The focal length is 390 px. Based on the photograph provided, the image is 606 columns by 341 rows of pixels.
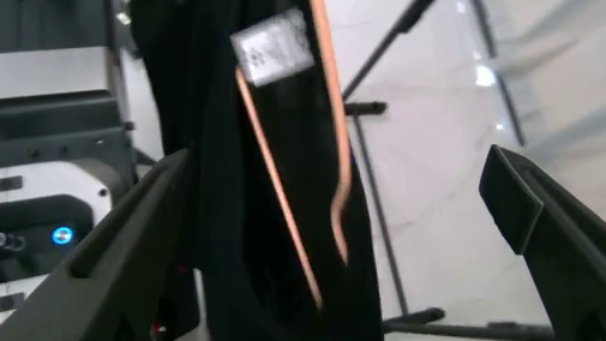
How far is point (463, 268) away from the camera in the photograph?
1.311m

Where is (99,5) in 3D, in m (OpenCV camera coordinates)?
(-0.224, -0.182, 0.426)

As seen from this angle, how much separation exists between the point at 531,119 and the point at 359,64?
2.372ft

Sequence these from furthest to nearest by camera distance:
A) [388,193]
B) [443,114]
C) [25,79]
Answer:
1. [443,114]
2. [388,193]
3. [25,79]

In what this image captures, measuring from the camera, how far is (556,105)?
4.716 feet

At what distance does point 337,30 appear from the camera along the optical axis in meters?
1.459

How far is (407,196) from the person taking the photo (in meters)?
1.337

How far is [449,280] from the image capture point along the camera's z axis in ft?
4.207

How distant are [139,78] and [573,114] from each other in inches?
58.04

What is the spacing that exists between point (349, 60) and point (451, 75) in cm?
45.4

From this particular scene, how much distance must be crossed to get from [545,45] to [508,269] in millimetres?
846

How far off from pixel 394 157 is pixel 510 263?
56.2 cm

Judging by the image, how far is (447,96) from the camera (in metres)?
1.533

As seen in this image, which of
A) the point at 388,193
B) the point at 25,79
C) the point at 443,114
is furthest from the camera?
the point at 443,114

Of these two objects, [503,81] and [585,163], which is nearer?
[585,163]

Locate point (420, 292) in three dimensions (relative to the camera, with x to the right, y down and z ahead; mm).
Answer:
(374, 388, 1238)

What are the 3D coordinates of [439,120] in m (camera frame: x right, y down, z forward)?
(0.522, -0.191, 1.482)

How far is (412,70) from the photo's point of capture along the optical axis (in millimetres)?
1520

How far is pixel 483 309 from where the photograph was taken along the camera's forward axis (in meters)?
1.283

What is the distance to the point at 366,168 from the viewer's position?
1.318 meters

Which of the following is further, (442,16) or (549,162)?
(442,16)

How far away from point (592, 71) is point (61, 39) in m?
1.549

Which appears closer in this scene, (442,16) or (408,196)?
(408,196)
